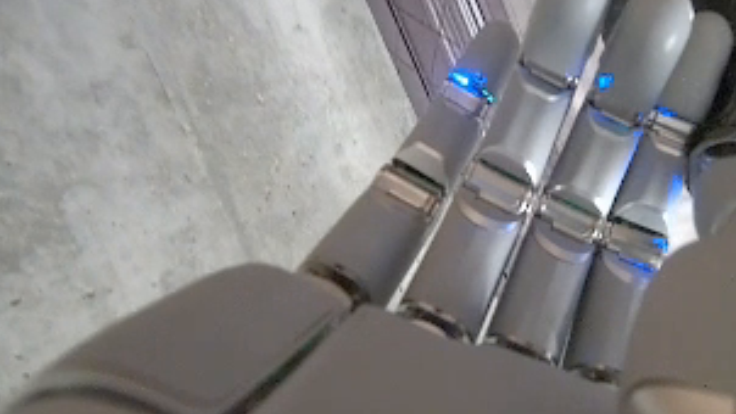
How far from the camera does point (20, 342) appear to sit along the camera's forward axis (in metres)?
0.35

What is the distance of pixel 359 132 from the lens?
0.68 m

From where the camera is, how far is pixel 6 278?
0.36 metres

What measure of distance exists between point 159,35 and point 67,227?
0.16 meters

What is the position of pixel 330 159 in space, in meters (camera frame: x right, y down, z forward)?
(-0.033, -0.046, 0.617)

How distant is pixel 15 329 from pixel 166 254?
0.322 feet

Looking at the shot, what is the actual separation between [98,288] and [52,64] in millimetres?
130

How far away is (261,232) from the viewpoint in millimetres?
511

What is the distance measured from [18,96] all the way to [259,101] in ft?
0.63

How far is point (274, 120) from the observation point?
1.847ft

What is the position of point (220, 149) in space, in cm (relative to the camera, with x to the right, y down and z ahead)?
(-11.0, -4.2, 49.9)

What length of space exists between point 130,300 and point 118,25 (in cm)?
18.1

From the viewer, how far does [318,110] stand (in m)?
0.62

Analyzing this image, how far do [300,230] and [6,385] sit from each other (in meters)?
0.25

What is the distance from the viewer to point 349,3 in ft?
2.39

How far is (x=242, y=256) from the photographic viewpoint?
19.18 inches

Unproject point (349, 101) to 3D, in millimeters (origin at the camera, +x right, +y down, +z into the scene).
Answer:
(-14, -114, 675)

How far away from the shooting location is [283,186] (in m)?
0.55

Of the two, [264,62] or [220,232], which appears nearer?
[220,232]
